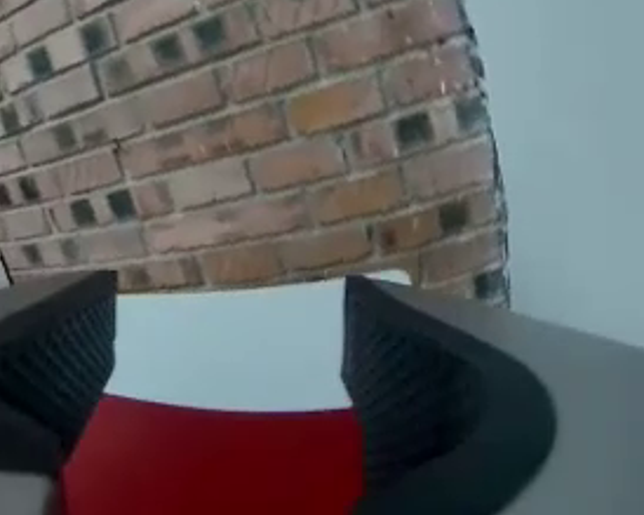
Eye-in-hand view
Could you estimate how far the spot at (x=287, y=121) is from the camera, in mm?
It's 407mm away.
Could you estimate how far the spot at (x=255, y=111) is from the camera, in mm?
It's 400mm away.
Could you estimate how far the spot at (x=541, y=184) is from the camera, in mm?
It's 444mm away.
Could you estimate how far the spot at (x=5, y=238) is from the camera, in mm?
It's 517mm away.
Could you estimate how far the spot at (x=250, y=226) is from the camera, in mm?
It's 482mm away.
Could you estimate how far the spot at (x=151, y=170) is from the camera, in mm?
It's 440mm away.
